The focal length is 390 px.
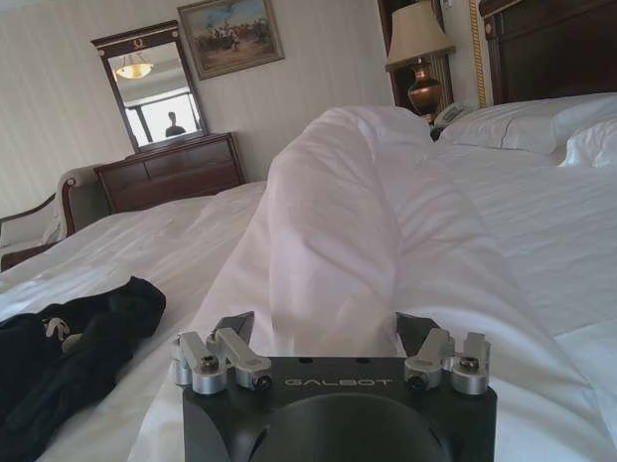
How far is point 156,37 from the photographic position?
327.6 cm

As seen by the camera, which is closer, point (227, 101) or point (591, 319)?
point (591, 319)

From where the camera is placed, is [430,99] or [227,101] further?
[227,101]

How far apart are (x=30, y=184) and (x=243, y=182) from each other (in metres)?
1.99

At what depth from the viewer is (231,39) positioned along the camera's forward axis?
3378 millimetres

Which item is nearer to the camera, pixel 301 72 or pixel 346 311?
pixel 346 311

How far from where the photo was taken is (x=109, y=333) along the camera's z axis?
0.52 m

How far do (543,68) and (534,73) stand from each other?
0.07 metres

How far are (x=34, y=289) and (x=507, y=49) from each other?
6.982 ft

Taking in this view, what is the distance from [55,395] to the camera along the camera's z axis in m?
0.41

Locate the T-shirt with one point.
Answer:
(63, 356)

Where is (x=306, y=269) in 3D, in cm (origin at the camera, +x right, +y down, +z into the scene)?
(-0.1, 2.2, 22.2)

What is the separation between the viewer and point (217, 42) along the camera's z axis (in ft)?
11.06

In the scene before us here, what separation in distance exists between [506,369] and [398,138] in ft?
2.24

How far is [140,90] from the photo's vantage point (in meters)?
3.38

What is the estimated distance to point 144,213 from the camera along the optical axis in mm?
1645

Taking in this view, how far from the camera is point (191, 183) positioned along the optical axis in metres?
3.20

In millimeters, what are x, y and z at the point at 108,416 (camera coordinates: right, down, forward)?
(-212, 197, 405)
